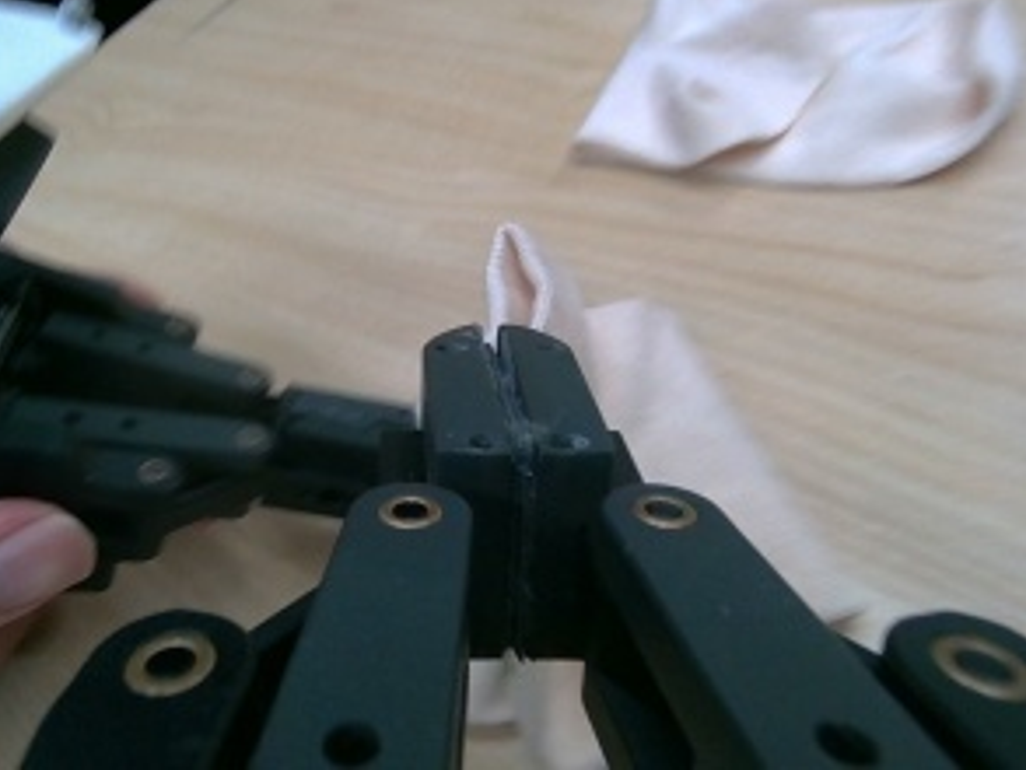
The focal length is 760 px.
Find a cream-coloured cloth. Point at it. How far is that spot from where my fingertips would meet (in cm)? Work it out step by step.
Where the fingertips would meet: at (489, 393), depth ~ 11.2 cm
Cream-coloured cloth: at (772, 89), depth ~ 22.9 cm
Ahead = object depth - fingertip depth = 22.9 - 11.2 = 11.7 cm
Right of the fingertips ~ 9.5 cm
Down from the fingertips ~ -8.5 cm
Distance = sqrt(ahead**2 + right**2 + down**2) = sqrt(11.7**2 + 9.5**2 + (-8.5)**2) = 17.3 cm
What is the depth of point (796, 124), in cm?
22.0
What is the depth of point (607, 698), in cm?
7.1
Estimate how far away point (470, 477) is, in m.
0.079
